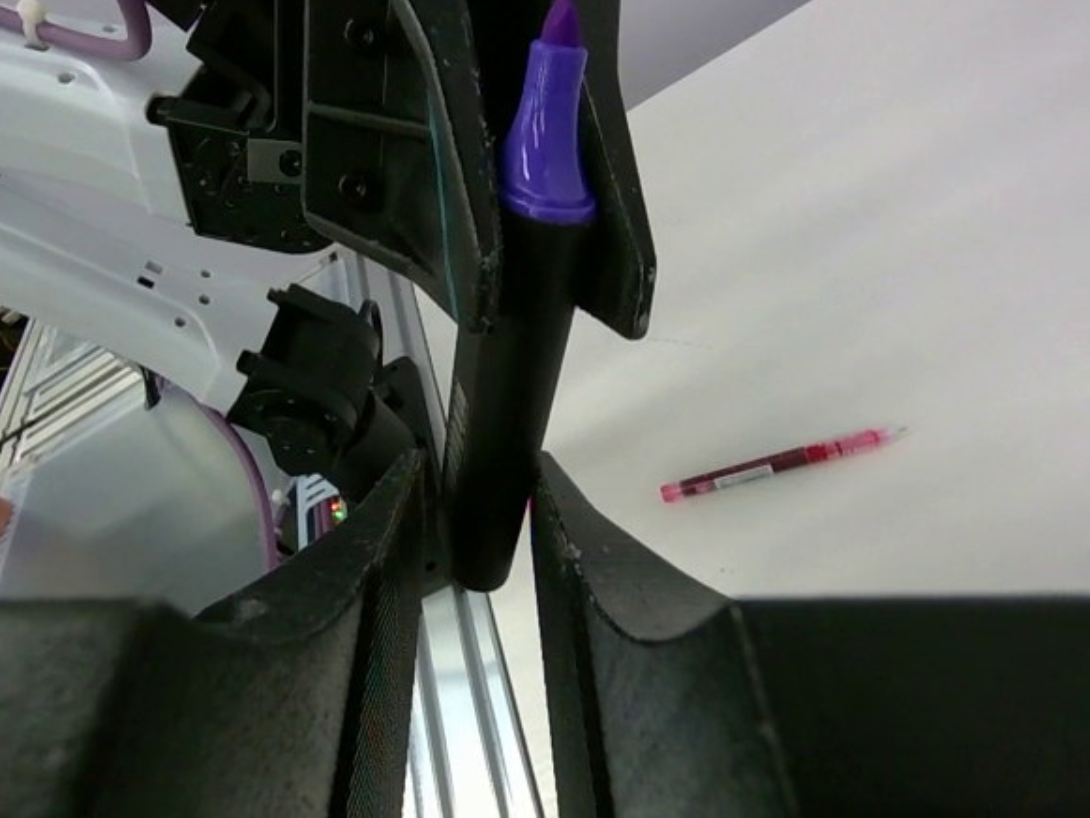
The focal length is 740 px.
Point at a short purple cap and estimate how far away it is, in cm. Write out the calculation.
Location: (546, 188)
Opposite edges: (538, 37), (548, 221)
Apparent span = √((548 - 538)² + (221 - 37)²) = 184 px
Actual span ≈ 2.5 cm
Distance = focal length × actual span / apparent span = 740 × 2.5 / 184 = 10.1 cm
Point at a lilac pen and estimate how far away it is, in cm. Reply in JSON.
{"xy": [509, 368], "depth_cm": 11.4}
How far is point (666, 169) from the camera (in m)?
0.570
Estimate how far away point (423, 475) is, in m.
0.141
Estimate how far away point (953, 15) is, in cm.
52.0
